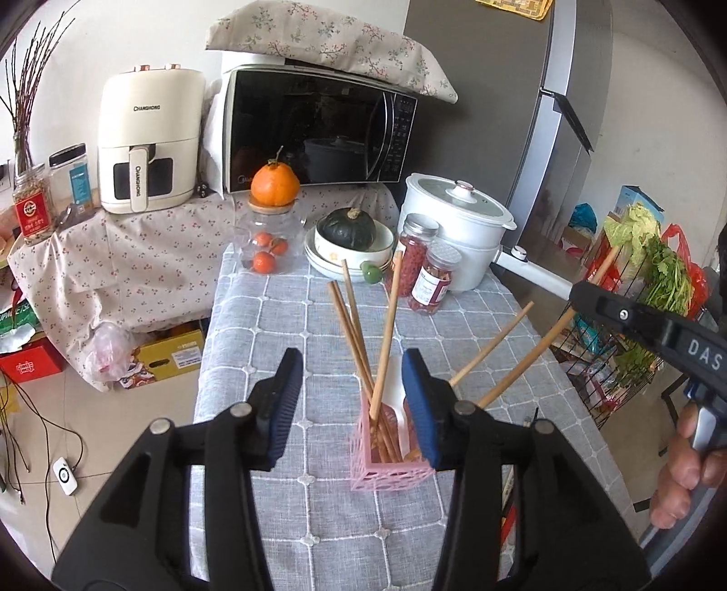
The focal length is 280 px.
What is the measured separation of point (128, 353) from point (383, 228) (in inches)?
23.46

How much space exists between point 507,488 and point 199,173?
777 mm

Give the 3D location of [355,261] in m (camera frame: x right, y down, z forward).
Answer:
(0.007, -0.042, 0.477)

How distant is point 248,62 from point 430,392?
541 millimetres

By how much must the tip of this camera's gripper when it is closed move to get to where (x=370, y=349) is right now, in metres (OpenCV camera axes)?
(0.028, 0.059, 0.271)

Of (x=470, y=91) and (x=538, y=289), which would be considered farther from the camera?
(x=538, y=289)

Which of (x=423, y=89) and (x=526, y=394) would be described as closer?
(x=526, y=394)

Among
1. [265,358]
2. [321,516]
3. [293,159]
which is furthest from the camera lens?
[293,159]

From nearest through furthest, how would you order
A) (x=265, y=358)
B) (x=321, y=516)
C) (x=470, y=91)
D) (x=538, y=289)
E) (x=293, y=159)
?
1. (x=321, y=516)
2. (x=265, y=358)
3. (x=293, y=159)
4. (x=470, y=91)
5. (x=538, y=289)

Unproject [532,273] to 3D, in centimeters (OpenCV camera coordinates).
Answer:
(38.0, -2.5, 49.8)

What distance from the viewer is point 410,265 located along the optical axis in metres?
0.47

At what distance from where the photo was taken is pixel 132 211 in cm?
37.2

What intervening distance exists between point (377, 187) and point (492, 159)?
342mm

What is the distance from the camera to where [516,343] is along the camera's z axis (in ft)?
1.50

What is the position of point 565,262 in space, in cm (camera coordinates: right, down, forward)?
(177.4, -19.3, 180.9)

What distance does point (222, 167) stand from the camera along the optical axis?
45.9 cm

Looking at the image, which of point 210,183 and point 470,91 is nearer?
point 210,183

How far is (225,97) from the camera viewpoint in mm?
380

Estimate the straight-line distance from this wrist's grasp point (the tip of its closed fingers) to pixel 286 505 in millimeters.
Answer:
210

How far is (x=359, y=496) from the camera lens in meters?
0.23

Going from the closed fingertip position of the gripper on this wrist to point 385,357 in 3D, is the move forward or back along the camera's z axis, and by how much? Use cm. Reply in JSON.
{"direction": "forward", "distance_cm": 7.7}

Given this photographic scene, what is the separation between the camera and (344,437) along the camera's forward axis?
28.8cm

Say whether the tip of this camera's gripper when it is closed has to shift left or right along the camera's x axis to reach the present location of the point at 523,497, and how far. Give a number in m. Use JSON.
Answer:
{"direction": "right", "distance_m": 0.044}

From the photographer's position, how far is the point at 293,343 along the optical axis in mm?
383

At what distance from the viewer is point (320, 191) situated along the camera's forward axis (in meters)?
0.65

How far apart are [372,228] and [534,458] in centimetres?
48.8

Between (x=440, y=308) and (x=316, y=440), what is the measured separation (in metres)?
0.34
